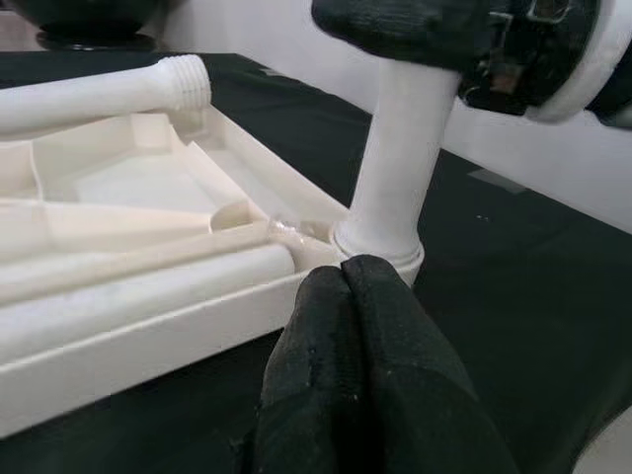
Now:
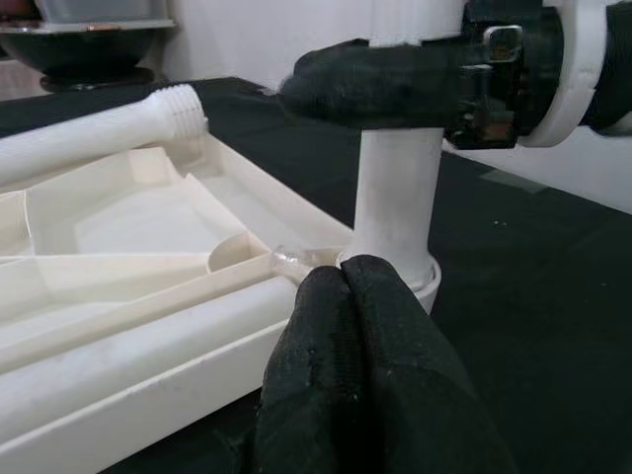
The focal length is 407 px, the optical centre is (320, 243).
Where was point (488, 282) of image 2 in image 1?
[466, 270]
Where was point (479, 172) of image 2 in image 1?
[468, 169]
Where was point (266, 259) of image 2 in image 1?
[264, 225]
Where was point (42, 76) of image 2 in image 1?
[39, 32]
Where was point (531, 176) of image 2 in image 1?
[516, 177]
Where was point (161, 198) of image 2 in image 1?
[161, 164]
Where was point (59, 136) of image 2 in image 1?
[65, 93]
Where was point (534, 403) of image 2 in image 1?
[496, 376]
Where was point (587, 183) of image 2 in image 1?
[566, 188]
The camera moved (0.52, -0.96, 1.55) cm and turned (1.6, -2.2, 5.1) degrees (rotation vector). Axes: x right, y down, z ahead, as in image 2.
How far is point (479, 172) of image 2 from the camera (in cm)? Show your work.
Same point in image 1: (468, 169)
Lens distortion: small
Without the rotation = (468, 169) rotated by (-1.6, 2.2, -5.1) degrees = (478, 166)
Shift in y = 166 - 172 = -6 px, too small to triangulate
Depth by eye ≈ 45.3 cm
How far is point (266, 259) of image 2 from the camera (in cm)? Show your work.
Same point in image 1: (264, 225)
Lens distortion: small
Without the rotation = (264, 225) rotated by (-1.6, 2.2, -5.1) degrees = (279, 241)
Shift in y = 241 - 259 = -18 px
Pixels from centre = 241 - 243 = -2 px
Depth = (focal length * move down - pixels from centre * move ahead) / shift = (407 * (-0.96) - (-2) * 1.55) / (-18) = (-390.72 - (-3.1)) / (-18) = -387.62 / (-18) = 21.5 cm
